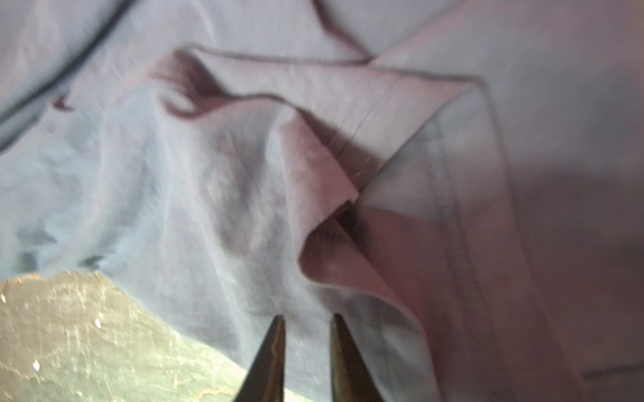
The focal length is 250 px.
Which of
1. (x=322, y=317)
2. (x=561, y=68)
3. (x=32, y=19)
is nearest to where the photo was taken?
(x=561, y=68)

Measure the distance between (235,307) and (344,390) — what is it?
0.220ft

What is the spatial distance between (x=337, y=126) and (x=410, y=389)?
97 mm

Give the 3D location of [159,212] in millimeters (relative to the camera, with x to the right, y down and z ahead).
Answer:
(-93, 6, 136)

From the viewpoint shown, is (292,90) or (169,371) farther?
(169,371)

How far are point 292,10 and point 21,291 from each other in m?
0.338

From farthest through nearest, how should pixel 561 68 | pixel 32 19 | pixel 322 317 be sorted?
pixel 32 19 > pixel 322 317 > pixel 561 68

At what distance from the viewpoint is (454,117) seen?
9.0 cm

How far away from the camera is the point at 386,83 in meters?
0.091

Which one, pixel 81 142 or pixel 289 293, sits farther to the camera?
pixel 81 142

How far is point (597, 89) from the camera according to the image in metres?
0.080

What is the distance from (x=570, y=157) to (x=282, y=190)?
0.097 meters

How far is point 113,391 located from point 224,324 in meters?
0.131

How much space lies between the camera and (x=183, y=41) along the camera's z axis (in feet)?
0.392

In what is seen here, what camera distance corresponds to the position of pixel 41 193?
0.494 feet

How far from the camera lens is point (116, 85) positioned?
5.13 inches

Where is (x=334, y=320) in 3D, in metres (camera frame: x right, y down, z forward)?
(0.004, 0.039, 0.090)

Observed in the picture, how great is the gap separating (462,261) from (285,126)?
81mm

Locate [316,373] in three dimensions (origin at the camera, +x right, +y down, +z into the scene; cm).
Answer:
(-0.3, 7.0, 11.3)

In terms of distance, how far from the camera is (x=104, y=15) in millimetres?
125

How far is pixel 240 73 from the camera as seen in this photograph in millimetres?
111

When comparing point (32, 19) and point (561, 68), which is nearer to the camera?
point (561, 68)

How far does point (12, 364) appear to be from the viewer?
0.225 m
